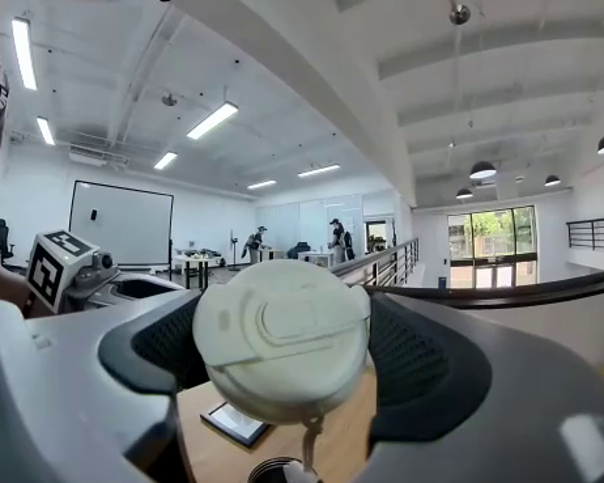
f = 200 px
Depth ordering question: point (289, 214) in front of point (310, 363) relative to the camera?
no
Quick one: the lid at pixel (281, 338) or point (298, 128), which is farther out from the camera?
point (298, 128)
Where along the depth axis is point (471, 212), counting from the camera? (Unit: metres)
5.00 meters
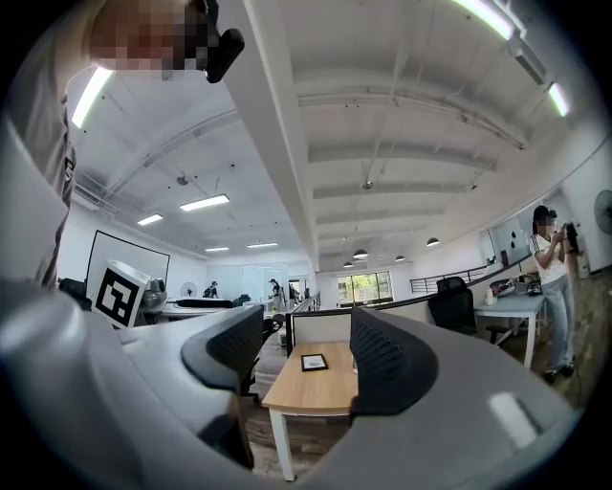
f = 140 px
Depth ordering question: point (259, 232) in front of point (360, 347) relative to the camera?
no
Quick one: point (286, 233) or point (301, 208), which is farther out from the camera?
point (286, 233)
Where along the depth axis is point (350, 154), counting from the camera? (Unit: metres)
2.48 meters
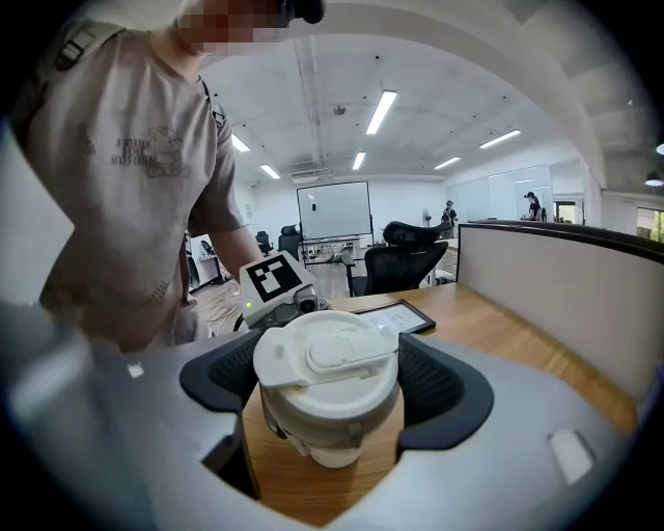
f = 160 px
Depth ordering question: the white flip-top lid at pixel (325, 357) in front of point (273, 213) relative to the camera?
yes
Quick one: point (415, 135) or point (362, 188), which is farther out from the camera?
point (415, 135)
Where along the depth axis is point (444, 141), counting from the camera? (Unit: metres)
3.51 meters
